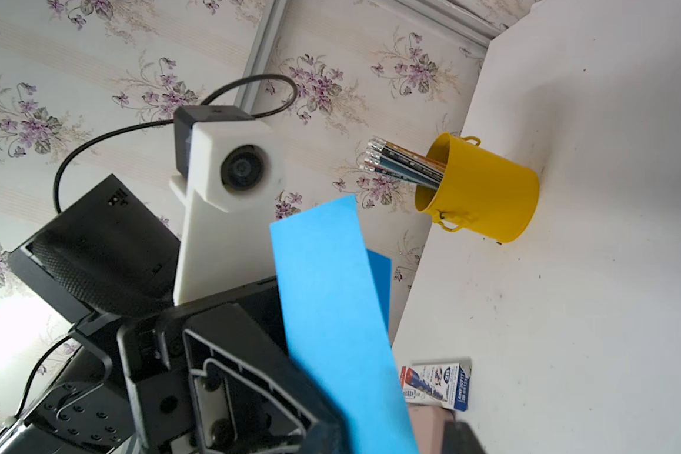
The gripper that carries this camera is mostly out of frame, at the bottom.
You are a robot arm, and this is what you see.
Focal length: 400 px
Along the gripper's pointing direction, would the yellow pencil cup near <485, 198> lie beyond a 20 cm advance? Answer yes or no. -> yes
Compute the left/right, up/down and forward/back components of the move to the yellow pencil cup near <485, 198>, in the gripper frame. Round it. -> 11 cm to the right; 9 cm down; 34 cm forward
